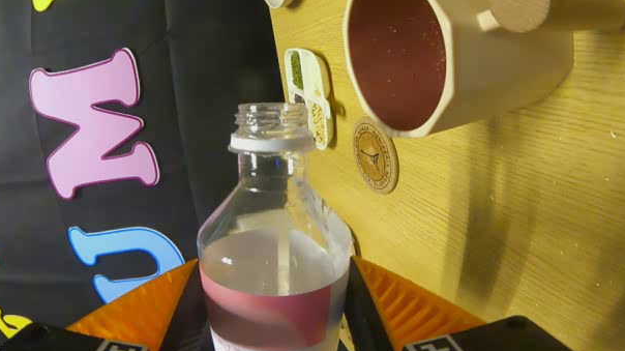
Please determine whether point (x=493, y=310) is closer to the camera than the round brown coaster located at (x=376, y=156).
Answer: Yes
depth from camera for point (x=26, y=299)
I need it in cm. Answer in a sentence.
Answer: The distance between the lens and point (x=26, y=299) is 67.6 cm.
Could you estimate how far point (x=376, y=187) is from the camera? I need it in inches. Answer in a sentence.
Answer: From the lens, point (x=376, y=187) is about 16.8 in away.
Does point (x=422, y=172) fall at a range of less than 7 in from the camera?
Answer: No
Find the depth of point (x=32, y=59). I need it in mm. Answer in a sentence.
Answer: The range from the camera to point (x=32, y=59) is 548 mm.
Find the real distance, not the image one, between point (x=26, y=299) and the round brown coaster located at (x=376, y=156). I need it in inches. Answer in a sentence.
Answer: The distance of point (x=26, y=299) from the round brown coaster located at (x=376, y=156) is about 42.1 in.
